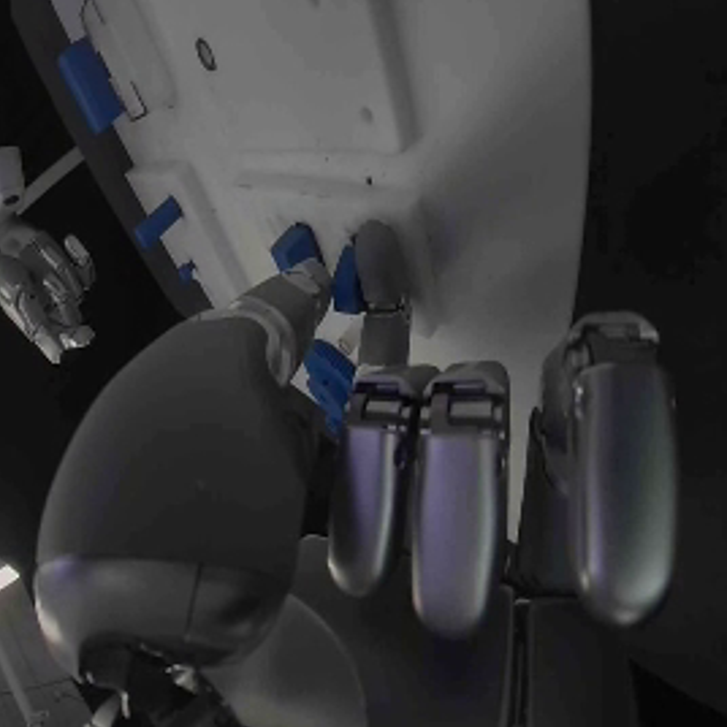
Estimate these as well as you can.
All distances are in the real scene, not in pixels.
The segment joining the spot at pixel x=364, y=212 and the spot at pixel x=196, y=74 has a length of 4.0 inches.
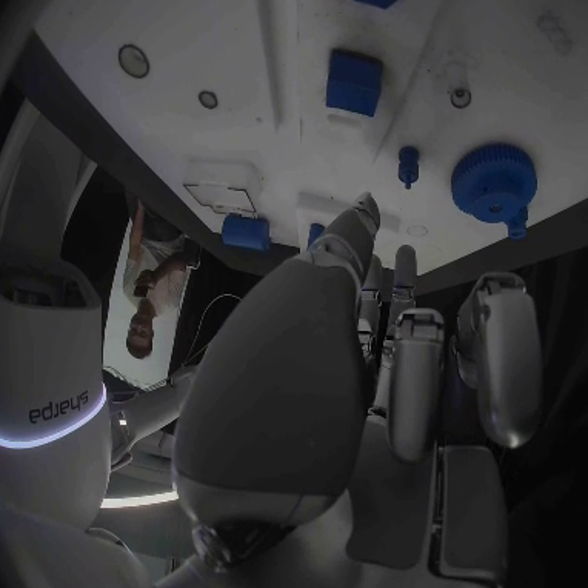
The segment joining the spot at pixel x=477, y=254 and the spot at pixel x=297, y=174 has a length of 9.3 inches.
